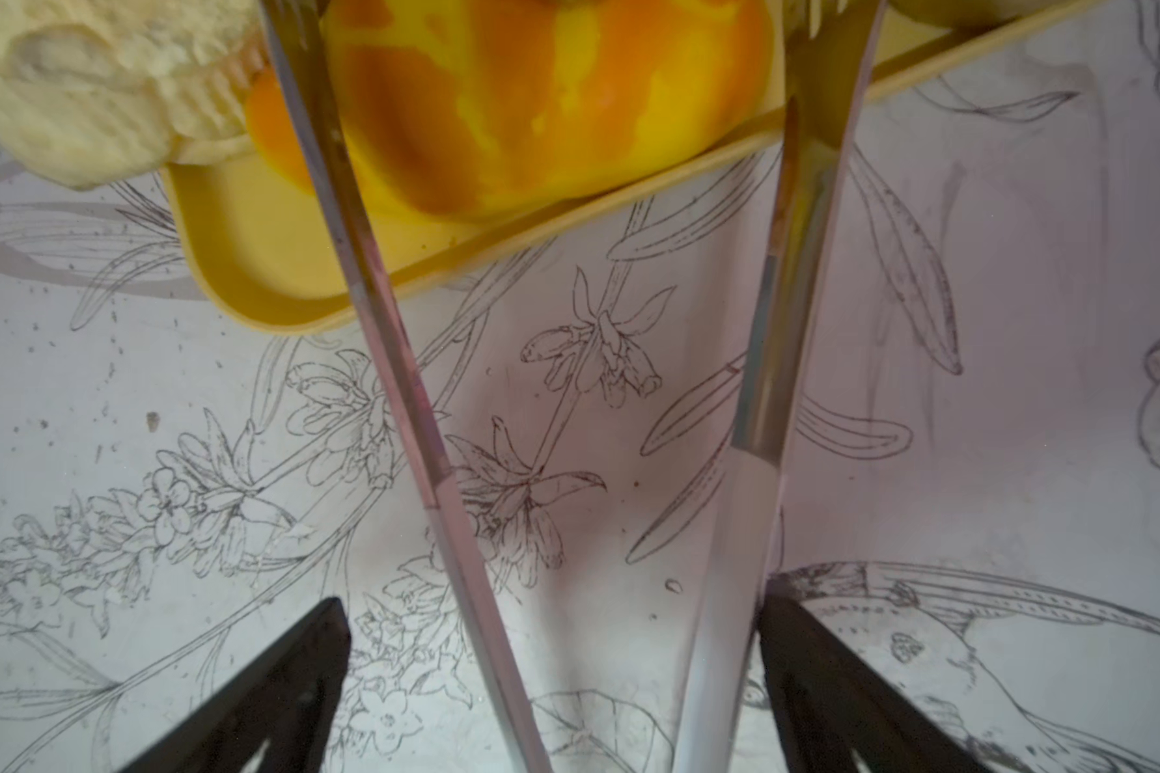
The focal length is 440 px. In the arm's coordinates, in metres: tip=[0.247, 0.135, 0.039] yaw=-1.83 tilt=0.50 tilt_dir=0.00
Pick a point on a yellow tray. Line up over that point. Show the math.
Yellow tray: at (256, 243)
Spot straight below the gripper: (574, 563)
Gap right in the picture: about -0.097 m
Gap up in the picture: about 0.089 m
Picture right, in the arm's axes = (cos(yaw), sin(yaw)) = (cos(-1.83), sin(-1.83)) = (-0.256, -0.967)
Picture up, in the arm's axes = (-sin(yaw), cos(yaw)) = (0.967, -0.256)
Move = gap right * picture right + gap up * picture up = -0.097 * (-0.256, -0.967) + 0.089 * (0.967, -0.256) = (0.111, 0.071) m
Target = tip + move = (0.247, 0.135) + (0.111, 0.071) = (0.358, 0.206) m
Distance to move = sqrt(0.111^2 + 0.071^2) = 0.132 m
Lined up before moving (within 0.02 m)? 0.132 >= 0.02, so no
